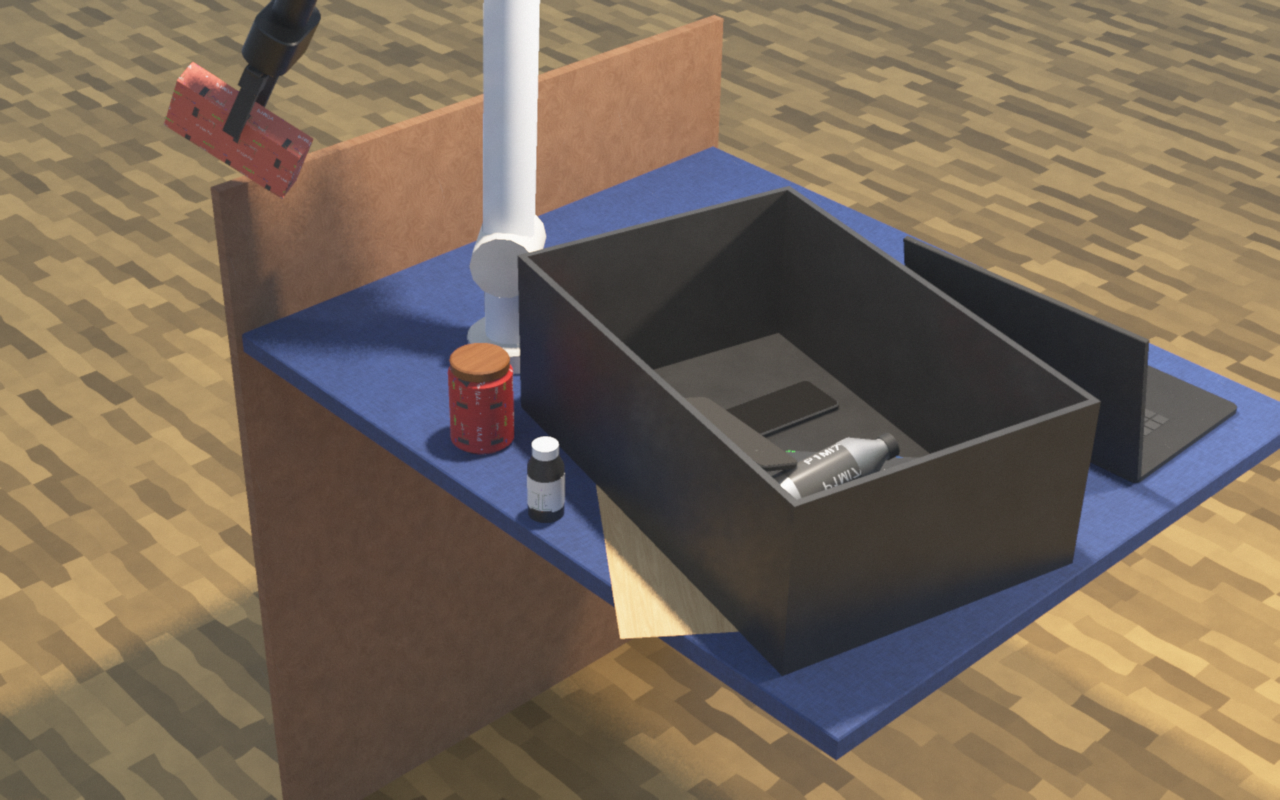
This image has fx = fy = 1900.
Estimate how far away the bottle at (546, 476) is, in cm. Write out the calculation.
True size ≈ 10.4 cm
Edges: (546, 437), (546, 522)
Apparent size = 522 − 437 = 85 px
Distance = focal length × true size ÷ apparent size = 1900 × 10.4 ÷ 85 = 232.5 cm
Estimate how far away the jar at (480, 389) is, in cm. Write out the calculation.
True size ≈ 13.6 cm
Edges: (479, 343), (482, 454)
Apparent size = √((482 − 479)² + (454 − 343)²) = 111 px
Distance = focal length × true size ÷ apparent size = 1900 × 13.6 ÷ 111 = 232.8 cm
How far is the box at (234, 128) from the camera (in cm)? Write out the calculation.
True size ≈ 18.3 cm
Edges: (174, 90), (300, 170)
Apparent size = √((300 − 174)² + (170 − 90)²) = 149 px
Distance = focal length × true size ÷ apparent size = 1900 × 18.3 ÷ 149 = 233.4 cm
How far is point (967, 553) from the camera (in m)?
2.059
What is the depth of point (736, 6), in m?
6.259
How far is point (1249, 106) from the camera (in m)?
5.630
